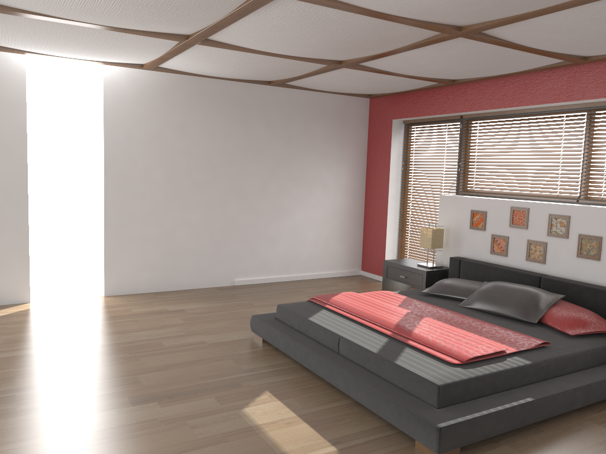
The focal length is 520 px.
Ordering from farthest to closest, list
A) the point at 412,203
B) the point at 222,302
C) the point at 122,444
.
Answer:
the point at 412,203 > the point at 222,302 > the point at 122,444

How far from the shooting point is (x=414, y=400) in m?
2.85

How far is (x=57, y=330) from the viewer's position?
14.5 ft

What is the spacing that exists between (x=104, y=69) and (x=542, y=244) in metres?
4.59

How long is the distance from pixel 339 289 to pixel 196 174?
2.17 m

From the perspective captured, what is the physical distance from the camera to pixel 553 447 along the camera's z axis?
2.78m

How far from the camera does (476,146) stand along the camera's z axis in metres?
5.73

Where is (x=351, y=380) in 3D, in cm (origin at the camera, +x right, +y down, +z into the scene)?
(29, 93, 317)

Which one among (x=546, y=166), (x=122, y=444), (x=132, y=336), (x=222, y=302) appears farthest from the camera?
(x=222, y=302)

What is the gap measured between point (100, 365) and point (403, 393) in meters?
2.12

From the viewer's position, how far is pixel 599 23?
3086 millimetres

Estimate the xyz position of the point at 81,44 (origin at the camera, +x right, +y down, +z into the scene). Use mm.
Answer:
(-1713, -1420, 4068)

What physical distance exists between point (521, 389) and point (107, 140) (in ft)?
14.7

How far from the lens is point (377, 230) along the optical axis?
6.99 meters

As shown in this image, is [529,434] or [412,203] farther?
[412,203]

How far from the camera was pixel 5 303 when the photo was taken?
5.13 metres

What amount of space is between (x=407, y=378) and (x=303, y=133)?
4.22 m

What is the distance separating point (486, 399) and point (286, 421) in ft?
3.66

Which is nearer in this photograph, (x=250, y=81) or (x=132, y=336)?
(x=132, y=336)

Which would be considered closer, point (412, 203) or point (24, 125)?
point (24, 125)

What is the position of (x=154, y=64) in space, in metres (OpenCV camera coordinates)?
(-1.40, -1.54, 4.95)

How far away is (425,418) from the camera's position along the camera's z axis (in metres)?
2.65

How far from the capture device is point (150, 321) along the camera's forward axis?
4751 mm
